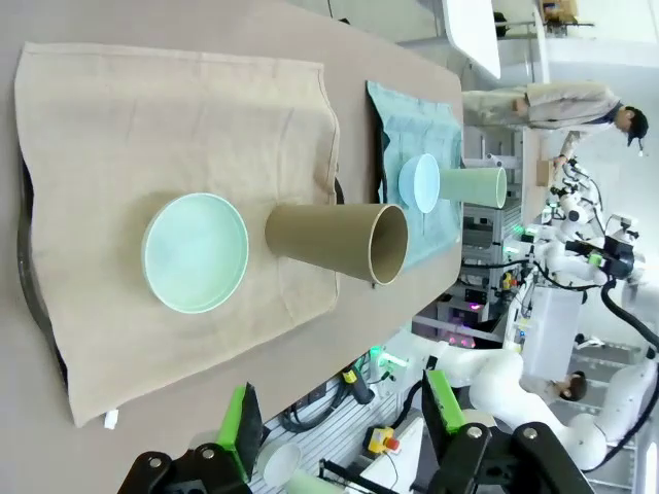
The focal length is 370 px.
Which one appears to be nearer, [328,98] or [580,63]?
[328,98]

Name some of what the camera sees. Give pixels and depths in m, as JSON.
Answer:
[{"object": "mint bowl", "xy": [196, 252], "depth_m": 0.367}]

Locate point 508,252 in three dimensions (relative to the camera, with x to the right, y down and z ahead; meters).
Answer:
(1.225, -0.014, 2.276)

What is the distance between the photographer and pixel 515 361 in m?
0.872

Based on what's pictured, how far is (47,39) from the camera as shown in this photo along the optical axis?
218 mm

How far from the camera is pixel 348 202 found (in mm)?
624

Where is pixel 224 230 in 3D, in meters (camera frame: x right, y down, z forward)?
(-0.104, -0.026, 0.386)

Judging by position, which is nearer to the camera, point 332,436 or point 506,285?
point 332,436

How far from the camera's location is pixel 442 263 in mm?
974

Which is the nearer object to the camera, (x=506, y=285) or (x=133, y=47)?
(x=133, y=47)

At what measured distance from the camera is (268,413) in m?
0.536

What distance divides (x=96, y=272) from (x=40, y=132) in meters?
0.139

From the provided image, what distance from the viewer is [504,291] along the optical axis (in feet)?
7.910

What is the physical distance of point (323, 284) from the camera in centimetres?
56.3

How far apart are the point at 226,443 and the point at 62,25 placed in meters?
0.350

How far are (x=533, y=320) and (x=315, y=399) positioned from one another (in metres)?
2.048

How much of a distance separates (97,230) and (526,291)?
9.036 ft

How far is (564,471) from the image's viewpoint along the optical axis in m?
0.069
